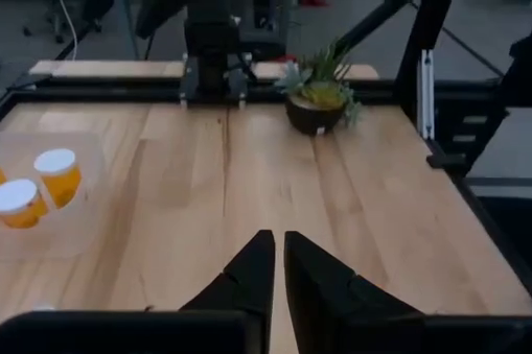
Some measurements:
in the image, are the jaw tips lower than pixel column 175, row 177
Yes.
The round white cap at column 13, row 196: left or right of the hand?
Relative to the end effector, the round white cap at column 13, row 196 falls on the left.
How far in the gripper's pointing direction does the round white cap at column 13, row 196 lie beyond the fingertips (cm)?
Looking down the gripper's axis, the fingertips are behind the round white cap at column 13, row 196 by 22.3 cm.
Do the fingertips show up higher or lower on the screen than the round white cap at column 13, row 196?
In the shot, the fingertips appear lower than the round white cap at column 13, row 196.
